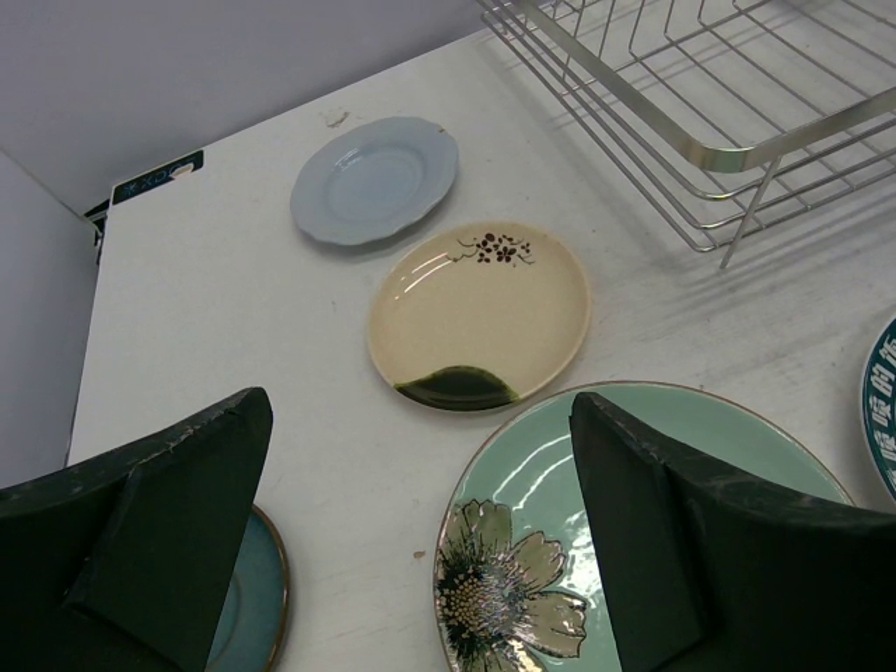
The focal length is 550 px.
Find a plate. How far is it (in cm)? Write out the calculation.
Position in the image: (480, 315)
Edge pixels: (372, 353), (587, 281)
Apparent size = sqrt((587 - 372)^2 + (353 - 281)^2) = 227 px
Physical size: about 15.0 cm
Depth = focal length * physical size / apparent size = 550 * 15.0 / 227 = 36.3 cm
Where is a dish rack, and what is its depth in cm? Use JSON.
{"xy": [745, 115], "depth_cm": 41.3}
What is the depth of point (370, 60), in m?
0.583
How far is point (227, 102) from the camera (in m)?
0.575
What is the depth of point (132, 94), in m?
0.542
